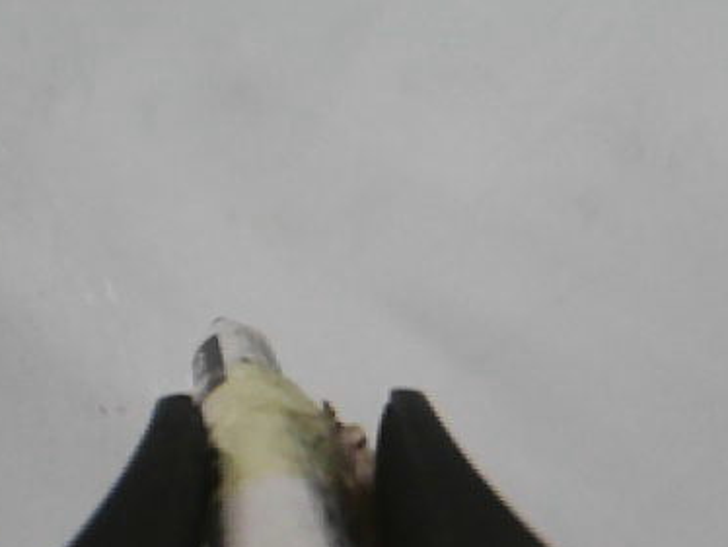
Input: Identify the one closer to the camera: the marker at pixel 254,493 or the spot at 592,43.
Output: The marker at pixel 254,493
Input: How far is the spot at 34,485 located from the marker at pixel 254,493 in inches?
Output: Roughly 10.3 inches
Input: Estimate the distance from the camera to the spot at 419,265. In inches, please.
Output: Roughly 11.8 inches
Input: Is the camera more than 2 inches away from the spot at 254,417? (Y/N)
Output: Y
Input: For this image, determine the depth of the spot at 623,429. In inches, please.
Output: Roughly 10.6 inches
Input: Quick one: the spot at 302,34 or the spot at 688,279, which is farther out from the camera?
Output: The spot at 302,34
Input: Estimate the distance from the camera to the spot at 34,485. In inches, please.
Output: Roughly 12.7 inches
